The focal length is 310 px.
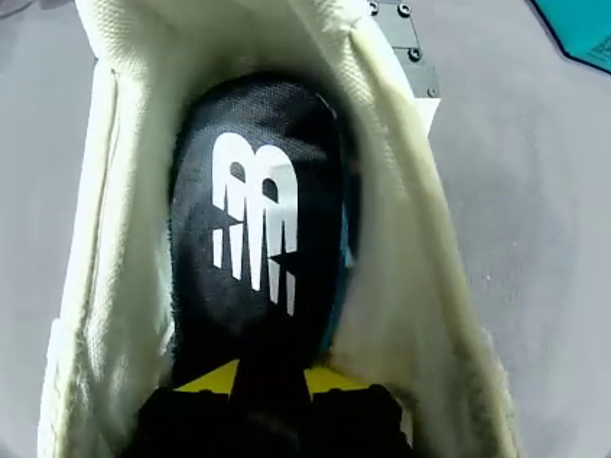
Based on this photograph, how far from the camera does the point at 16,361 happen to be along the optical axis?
130 millimetres

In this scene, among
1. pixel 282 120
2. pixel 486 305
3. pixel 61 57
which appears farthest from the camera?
pixel 61 57

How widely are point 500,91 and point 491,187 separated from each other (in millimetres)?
62

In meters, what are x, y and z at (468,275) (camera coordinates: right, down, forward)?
(0.079, 0.021, 0.131)

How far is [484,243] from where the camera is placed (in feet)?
0.434

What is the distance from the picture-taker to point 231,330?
0.349 ft

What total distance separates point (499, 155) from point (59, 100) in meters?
0.273

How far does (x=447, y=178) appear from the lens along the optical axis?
5.34 inches

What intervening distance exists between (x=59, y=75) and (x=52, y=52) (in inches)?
1.55

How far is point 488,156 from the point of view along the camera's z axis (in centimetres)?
13.6

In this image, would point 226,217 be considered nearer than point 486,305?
Yes

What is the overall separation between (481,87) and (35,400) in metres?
0.355

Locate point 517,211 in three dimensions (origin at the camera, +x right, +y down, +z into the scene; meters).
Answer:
(0.113, -0.011, 0.133)

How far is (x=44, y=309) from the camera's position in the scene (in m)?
0.133

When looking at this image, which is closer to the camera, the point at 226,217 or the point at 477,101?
the point at 226,217

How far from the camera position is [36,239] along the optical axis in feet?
0.451

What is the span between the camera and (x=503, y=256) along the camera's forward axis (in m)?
0.131
